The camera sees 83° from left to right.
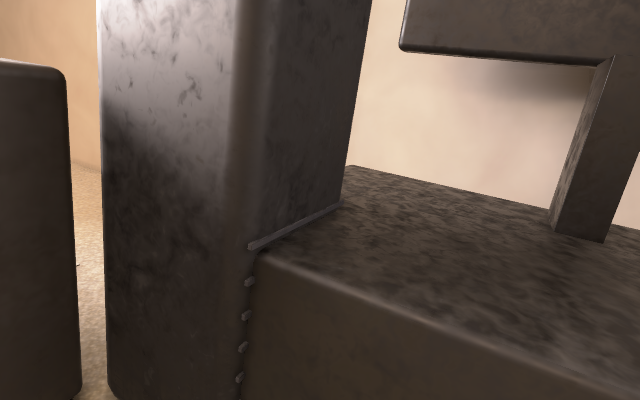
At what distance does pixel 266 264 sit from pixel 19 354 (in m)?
0.57

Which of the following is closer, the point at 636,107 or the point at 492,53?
the point at 636,107

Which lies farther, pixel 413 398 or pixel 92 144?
pixel 92 144

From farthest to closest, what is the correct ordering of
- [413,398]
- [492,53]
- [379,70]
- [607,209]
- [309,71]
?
[379,70] > [492,53] > [607,209] > [309,71] > [413,398]

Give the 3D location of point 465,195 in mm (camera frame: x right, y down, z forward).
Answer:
(540, -17, 1337)

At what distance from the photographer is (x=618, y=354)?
0.49 meters

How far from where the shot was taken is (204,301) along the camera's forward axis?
662 millimetres

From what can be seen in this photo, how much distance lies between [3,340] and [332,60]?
0.85 meters

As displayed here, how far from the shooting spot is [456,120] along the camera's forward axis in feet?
5.10

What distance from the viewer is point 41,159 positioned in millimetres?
686

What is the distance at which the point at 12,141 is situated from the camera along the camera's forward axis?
638 millimetres

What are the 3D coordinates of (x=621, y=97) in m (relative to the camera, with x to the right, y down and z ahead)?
(0.762, -0.259, 0.909)

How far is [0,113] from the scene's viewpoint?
61.3 cm

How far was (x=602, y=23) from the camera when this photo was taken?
1066 millimetres

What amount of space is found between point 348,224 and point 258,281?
0.922 feet

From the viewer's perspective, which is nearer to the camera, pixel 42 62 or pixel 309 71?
pixel 309 71

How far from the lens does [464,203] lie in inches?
47.74

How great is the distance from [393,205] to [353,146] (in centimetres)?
78.2

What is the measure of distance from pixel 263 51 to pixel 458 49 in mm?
964

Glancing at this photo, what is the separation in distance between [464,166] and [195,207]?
1282 millimetres

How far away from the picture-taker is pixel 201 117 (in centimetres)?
58.2

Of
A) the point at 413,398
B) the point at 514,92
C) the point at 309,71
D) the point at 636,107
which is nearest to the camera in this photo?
the point at 413,398

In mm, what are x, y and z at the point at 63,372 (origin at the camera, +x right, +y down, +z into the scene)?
(-597, 401, 837)
